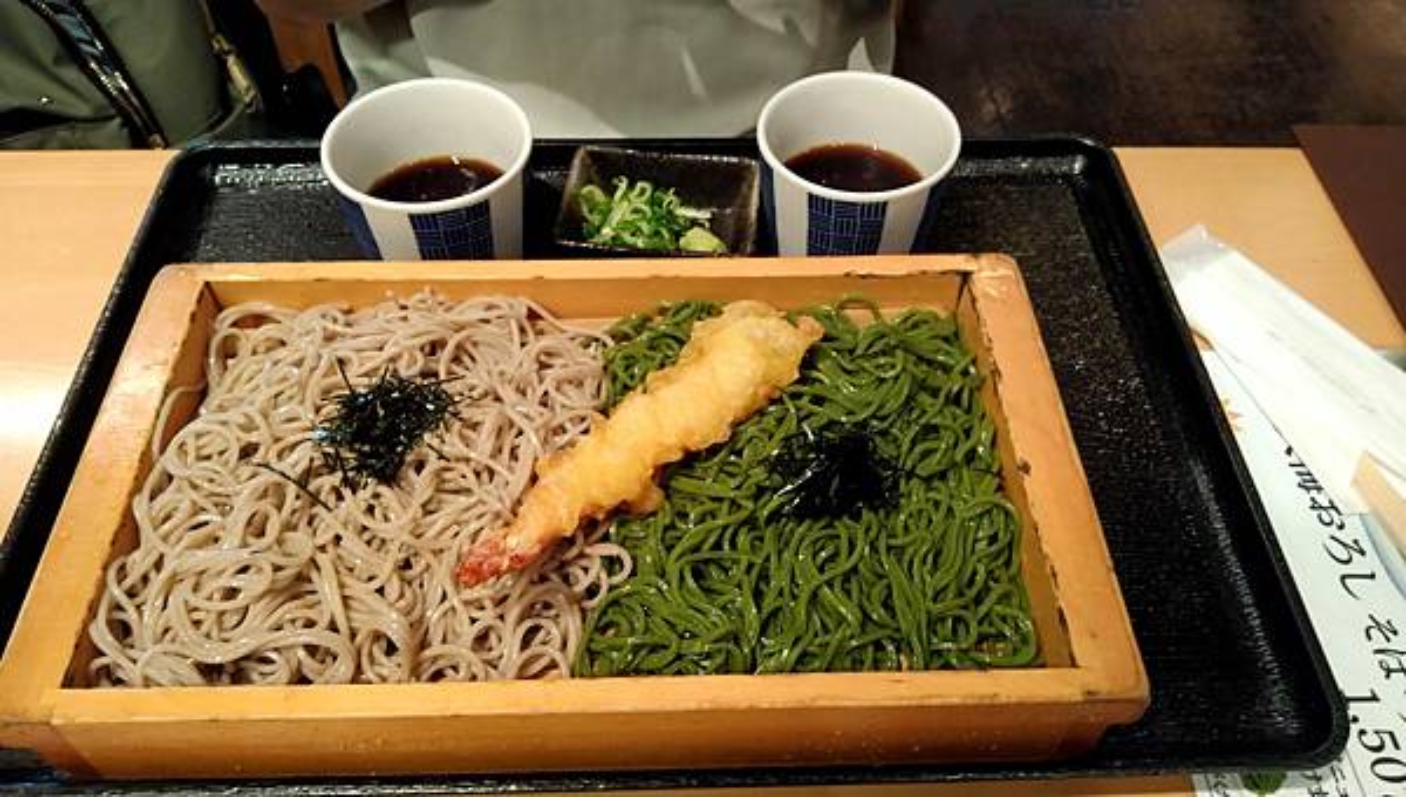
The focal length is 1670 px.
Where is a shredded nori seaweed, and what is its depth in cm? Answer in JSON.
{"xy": [380, 425], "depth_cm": 53.1}
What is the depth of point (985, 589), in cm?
50.9
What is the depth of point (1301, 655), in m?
0.504
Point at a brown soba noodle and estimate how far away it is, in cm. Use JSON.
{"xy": [343, 542], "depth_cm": 51.1}
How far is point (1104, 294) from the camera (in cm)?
61.3
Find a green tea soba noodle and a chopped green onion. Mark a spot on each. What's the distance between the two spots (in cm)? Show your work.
Green tea soba noodle: pixel (823, 552), depth ≈ 51.7 cm
Chopped green onion: pixel (645, 219), depth ≈ 60.2 cm
Difference in the image plane ≈ 12.6 cm
Depth difference = 60.2 - 51.7 = 8.5 cm
Total distance = √(difference in the image plane² + depth difference²) = √(12.6² + 8.5²) = 15.2 cm
